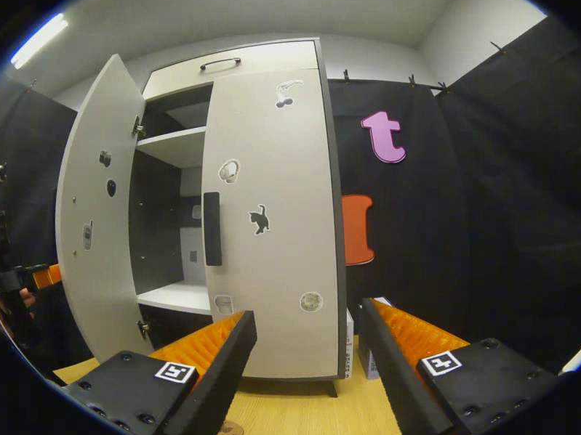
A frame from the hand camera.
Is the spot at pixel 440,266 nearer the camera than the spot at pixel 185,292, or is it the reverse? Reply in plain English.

Of the spot at pixel 440,266 and the spot at pixel 185,292, the shallower in depth is the spot at pixel 185,292.

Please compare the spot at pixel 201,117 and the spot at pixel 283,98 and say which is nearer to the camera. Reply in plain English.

Of the spot at pixel 201,117 and the spot at pixel 283,98, nearest the camera position is the spot at pixel 283,98.

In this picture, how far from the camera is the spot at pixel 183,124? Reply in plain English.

Measured from the camera, the spot at pixel 183,124 is 728 millimeters away.

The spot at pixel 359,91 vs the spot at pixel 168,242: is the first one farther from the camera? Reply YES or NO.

YES.

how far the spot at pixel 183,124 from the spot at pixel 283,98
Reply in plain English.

The real-world distance between the spot at pixel 183,124 and the spot at pixel 283,98 is approximately 481 millimeters.

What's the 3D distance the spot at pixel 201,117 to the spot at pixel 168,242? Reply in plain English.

A straight line from the spot at pixel 201,117 to the spot at pixel 168,242 would be 508 millimeters long.

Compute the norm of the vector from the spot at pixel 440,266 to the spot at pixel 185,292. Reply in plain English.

Measured point to point, the spot at pixel 440,266 and the spot at pixel 185,292 are 1035 millimeters apart.

